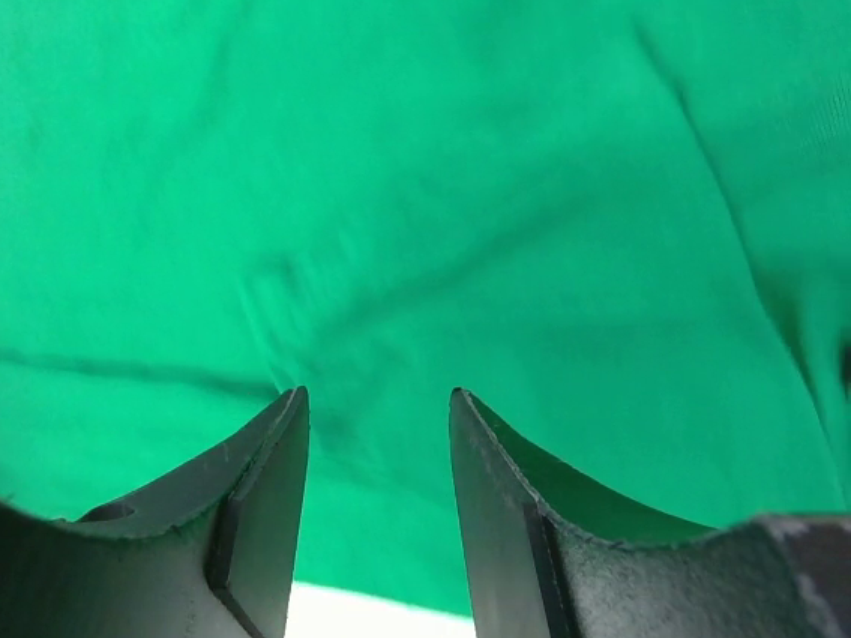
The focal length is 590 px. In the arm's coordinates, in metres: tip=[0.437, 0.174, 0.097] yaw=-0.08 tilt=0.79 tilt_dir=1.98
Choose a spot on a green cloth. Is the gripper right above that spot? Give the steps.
Green cloth: at (195, 188)
Where the gripper would land: (472, 340)
Error right in the picture ≈ -0.124 m
Error up in the picture ≈ 0.057 m
Picture right, in the arm's axes = (cos(yaw), sin(yaw)) = (cos(-0.08), sin(-0.08)) = (0.997, -0.080)
Picture up, in the arm's axes = (-sin(yaw), cos(yaw)) = (0.080, 0.997)
Move = error right × picture right + error up × picture up = -0.124 × (0.997, -0.080) + 0.057 × (0.080, 0.997) = (-0.119, 0.067) m
New position = tip + move = (0.437, 0.174) + (-0.119, 0.067) = (0.318, 0.241) m
Distance to move = √((-0.119)² + 0.067²) = 0.137 m
Lined up (within 0.02 m)? 0.137 ≥ 0.02, so no
